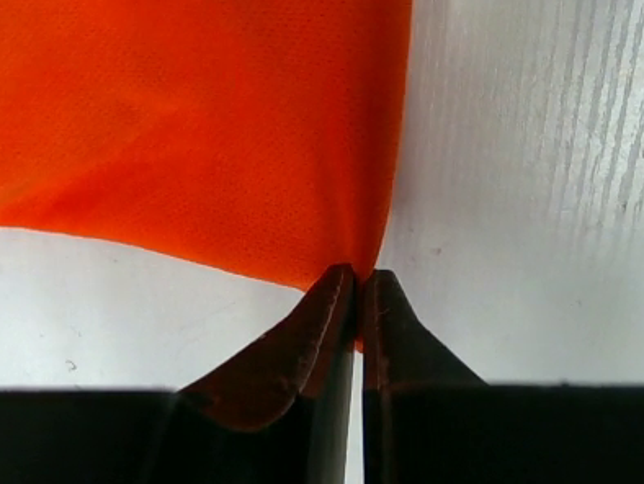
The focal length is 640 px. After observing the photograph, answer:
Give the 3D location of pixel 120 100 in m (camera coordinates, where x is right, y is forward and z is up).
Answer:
(-0.053, 0.173, 0.038)

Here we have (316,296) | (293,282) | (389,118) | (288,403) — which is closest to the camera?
(288,403)

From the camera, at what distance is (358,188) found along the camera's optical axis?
166mm

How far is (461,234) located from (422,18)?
0.061 m

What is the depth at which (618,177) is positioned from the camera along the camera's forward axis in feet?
0.544

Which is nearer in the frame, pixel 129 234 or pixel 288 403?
pixel 288 403

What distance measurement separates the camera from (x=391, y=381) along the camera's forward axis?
0.272ft

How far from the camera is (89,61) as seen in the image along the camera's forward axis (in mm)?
170

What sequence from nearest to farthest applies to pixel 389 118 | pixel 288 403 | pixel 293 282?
pixel 288 403, pixel 389 118, pixel 293 282

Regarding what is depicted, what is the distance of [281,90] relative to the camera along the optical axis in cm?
15.9

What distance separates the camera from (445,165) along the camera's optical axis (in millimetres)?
175

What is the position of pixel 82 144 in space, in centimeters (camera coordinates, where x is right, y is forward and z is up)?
(-6.5, 18.1, 2.7)

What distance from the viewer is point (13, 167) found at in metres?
0.189

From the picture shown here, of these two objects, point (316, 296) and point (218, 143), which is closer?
point (316, 296)

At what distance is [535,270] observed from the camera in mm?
182

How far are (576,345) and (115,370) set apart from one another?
0.503ft

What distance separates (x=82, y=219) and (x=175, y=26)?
0.222ft

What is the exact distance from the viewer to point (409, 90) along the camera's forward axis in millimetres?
168

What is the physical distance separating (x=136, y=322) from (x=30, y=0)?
103 mm

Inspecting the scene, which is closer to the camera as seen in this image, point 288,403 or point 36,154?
point 288,403

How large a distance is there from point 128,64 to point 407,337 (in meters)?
0.111

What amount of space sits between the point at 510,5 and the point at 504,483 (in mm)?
147

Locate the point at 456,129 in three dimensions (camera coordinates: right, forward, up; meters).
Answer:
(0.037, 0.170, 0.030)
